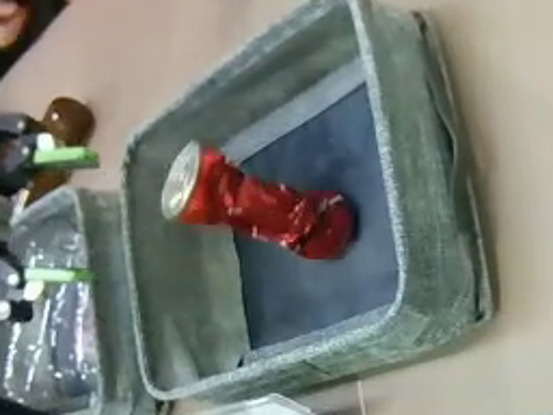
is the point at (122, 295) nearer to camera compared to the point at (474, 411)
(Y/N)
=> N
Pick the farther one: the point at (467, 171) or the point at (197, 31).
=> The point at (197, 31) is deeper.
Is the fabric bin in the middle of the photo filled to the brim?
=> No, it is not.
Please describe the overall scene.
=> A grey-green fabric bin stands on a pale surface with a crushed red can inside it. A second, similar bin holding clear, shiny material is partly visible at the left, near a brown, rounded object. Dark gripper parts with bright green tips extend in from the left edge.
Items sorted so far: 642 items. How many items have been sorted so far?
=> 642 items.
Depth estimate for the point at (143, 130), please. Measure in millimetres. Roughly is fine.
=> 632 millimetres, roughly.
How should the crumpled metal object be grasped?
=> Gently, around its dented middle.
